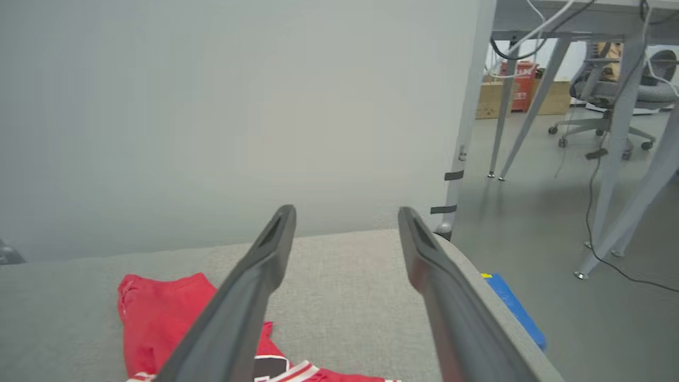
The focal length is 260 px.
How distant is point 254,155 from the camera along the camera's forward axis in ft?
1.845

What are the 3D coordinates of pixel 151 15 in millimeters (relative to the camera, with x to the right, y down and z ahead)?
(-318, -299, 427)

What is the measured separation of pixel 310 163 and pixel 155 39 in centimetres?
35.8

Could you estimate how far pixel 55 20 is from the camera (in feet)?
1.366

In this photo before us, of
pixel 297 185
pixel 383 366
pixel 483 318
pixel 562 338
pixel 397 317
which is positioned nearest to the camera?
pixel 483 318

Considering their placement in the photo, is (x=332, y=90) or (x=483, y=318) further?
(x=332, y=90)

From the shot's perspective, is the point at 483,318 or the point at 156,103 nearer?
the point at 483,318

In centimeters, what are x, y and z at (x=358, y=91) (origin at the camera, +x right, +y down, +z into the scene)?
(4.0, -19.6, 51.3)

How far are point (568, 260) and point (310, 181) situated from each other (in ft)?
3.359

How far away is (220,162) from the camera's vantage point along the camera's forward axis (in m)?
0.565

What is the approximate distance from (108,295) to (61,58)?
1.472 feet

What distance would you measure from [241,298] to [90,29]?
62.6cm

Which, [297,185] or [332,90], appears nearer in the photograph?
[332,90]

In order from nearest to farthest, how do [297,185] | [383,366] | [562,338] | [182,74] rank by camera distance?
[383,366]
[182,74]
[297,185]
[562,338]

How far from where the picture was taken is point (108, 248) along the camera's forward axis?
0.651 m

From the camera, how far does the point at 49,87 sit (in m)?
0.468

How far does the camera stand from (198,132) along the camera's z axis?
20.84 inches

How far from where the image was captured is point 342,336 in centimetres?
27.5

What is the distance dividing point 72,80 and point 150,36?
0.604 ft

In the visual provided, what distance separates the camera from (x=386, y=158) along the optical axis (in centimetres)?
58.8

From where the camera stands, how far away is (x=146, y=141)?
0.532 m

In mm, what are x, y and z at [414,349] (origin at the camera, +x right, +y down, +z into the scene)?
(78, 163, 265)

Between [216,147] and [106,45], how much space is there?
25.1 centimetres
